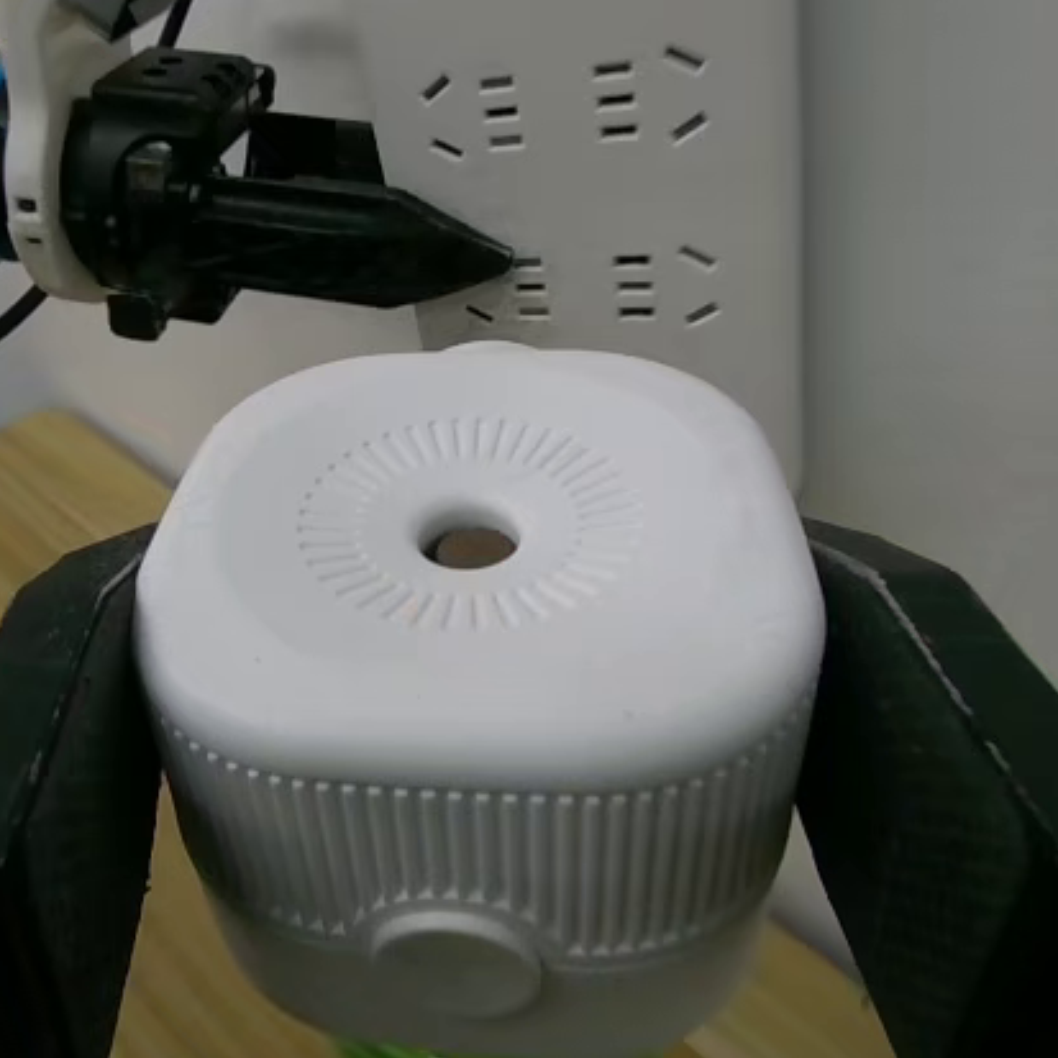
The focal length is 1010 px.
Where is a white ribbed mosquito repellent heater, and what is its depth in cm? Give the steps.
Position in the image: (482, 600)
Endpoints: (152, 703), (810, 703)
Size in pixels = 810 − 152 = 658 px
Actual size ≈ 4.8 cm
Depth = focal length × actual size ÷ size in pixels = 1010 × 4.8 ÷ 658 = 7.4 cm
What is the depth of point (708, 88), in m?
0.186
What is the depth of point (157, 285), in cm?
23.4
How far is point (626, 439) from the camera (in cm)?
9.4
